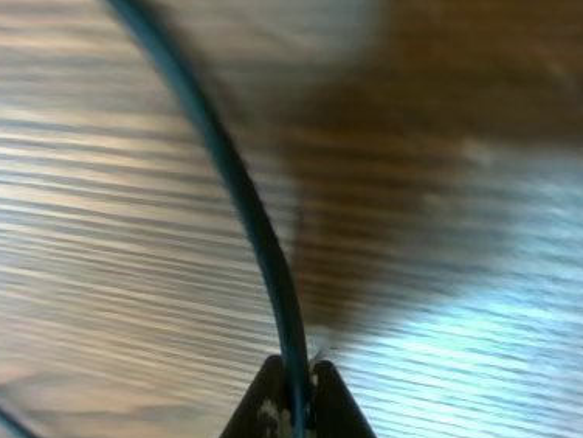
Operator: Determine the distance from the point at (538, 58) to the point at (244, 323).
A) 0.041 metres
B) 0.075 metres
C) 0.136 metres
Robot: B
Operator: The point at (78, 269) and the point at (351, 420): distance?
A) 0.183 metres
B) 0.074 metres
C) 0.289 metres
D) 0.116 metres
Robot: B
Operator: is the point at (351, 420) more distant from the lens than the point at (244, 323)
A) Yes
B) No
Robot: B
